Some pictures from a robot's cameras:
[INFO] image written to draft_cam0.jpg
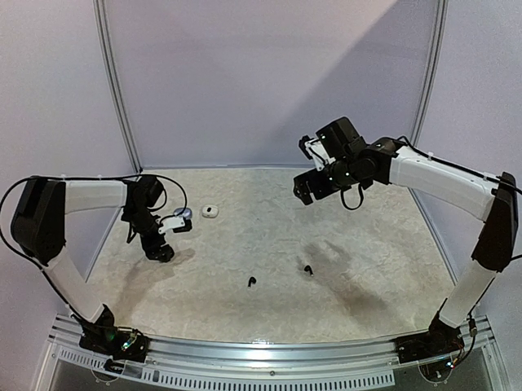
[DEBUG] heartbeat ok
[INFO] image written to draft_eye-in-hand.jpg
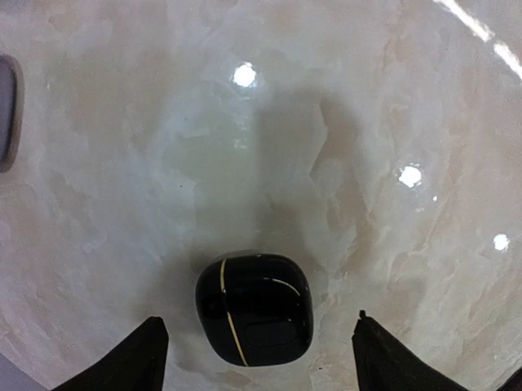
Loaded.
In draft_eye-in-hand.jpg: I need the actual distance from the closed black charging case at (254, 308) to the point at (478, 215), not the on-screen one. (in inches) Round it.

About 4 inches.

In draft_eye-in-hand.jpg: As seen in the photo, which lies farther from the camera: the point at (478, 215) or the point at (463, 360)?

The point at (463, 360), it's more distant.

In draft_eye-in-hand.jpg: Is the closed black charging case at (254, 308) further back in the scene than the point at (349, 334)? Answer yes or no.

no

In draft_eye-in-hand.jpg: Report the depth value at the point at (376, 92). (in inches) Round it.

Depth: 4 inches.

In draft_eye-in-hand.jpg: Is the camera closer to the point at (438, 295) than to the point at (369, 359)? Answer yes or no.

no

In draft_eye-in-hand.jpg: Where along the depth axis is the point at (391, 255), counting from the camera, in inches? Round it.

Estimated at 4 inches.

